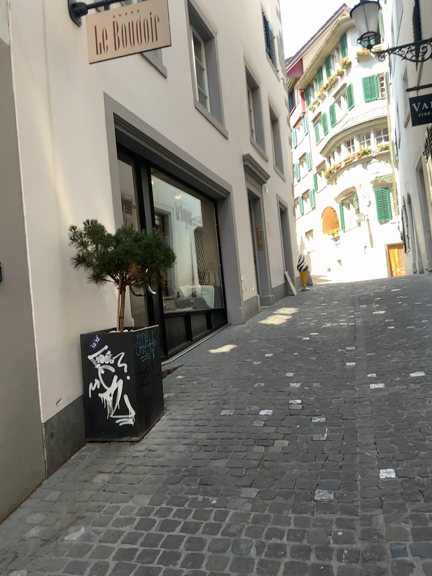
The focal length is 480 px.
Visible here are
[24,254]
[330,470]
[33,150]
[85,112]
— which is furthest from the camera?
[85,112]

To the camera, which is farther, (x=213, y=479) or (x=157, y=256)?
(x=157, y=256)

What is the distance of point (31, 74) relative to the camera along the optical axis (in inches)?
125

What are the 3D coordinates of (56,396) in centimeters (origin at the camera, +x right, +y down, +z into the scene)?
(-103, 70, 309)

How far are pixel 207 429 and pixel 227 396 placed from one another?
71 centimetres

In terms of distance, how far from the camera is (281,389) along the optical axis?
13.4ft

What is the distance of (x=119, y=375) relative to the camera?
130 inches

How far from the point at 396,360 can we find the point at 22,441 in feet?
10.6

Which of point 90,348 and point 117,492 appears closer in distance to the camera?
point 117,492

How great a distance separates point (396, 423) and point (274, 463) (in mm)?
899

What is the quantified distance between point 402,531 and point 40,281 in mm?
2402

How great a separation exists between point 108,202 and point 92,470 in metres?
2.15

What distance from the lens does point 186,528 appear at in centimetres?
220

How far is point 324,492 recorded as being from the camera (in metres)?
2.38

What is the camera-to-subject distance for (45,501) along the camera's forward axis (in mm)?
2605

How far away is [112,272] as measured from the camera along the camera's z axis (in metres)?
3.48

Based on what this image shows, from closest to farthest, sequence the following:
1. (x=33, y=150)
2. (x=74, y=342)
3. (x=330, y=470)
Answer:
(x=330, y=470) < (x=33, y=150) < (x=74, y=342)

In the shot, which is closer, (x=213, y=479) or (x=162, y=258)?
(x=213, y=479)

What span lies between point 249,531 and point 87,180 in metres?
2.86

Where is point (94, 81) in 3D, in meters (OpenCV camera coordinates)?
(-1.05, -1.75, 4.11)

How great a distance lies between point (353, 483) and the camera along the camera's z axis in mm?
2439

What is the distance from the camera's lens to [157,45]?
3.85 meters

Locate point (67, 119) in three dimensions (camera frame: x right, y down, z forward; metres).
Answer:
(-1.13, -1.27, 3.65)
